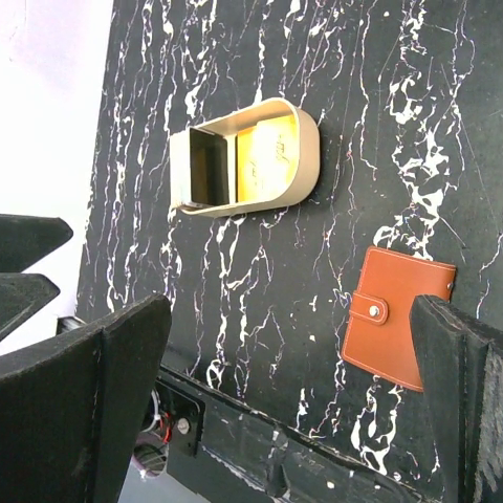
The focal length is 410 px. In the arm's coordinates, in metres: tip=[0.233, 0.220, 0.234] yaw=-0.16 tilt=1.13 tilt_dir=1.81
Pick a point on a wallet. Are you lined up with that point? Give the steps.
Wallet: pixel (393, 278)
Where the gripper would land, going straight down: (473, 300)
Gap right in the picture ≈ -0.058 m
Gap up in the picture ≈ 0.018 m
Picture right, in the arm's axes = (cos(yaw), sin(yaw)) = (cos(-0.16), sin(-0.16)) = (0.987, -0.159)
Picture up, in the arm's axes = (-sin(yaw), cos(yaw)) = (0.159, 0.987)
Move = gap right × picture right + gap up × picture up = -0.058 × (0.987, -0.159) + 0.018 × (0.159, 0.987) = (-0.054, 0.027) m
New position = tip + move = (0.233, 0.220) + (-0.054, 0.027) = (0.179, 0.247) m
Distance to move = √((-0.054)² + 0.027²) = 0.060 m
Lined up (within 0.02 m)? 0.060 ≥ 0.02, so no
